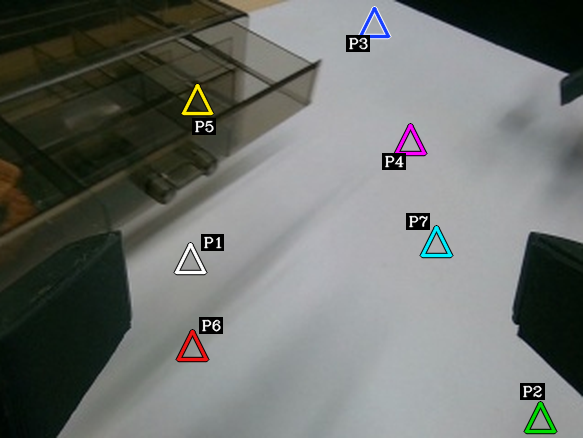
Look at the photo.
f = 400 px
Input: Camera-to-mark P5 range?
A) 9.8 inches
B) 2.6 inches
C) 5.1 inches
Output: A
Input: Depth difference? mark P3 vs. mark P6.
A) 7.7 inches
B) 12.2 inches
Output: B
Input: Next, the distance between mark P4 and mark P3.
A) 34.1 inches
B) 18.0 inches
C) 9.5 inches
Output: C
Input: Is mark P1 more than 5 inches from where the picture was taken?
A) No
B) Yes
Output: B
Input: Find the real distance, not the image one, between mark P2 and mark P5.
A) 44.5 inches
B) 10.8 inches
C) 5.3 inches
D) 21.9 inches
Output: B
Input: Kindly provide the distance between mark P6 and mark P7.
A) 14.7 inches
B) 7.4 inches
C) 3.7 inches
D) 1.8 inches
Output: B
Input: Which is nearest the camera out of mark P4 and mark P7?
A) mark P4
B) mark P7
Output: B
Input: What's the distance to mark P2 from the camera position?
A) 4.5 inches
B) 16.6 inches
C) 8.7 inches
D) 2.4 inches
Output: C
